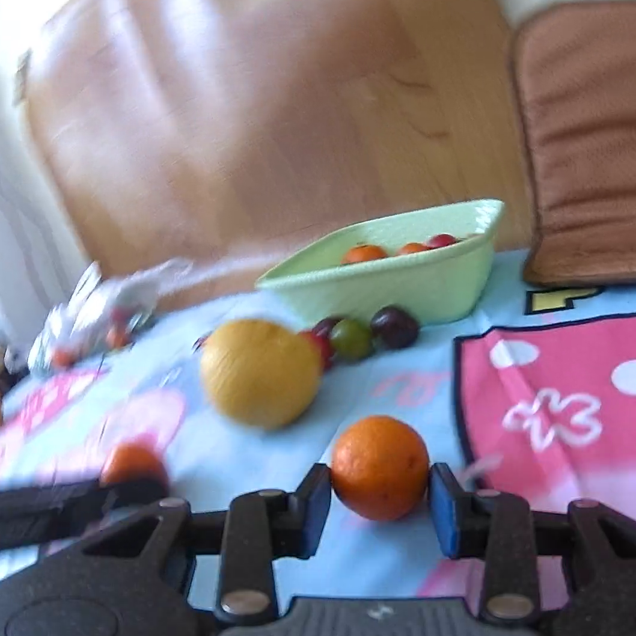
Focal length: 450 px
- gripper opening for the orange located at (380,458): 3.0 cm
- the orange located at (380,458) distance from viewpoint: 13.1 cm
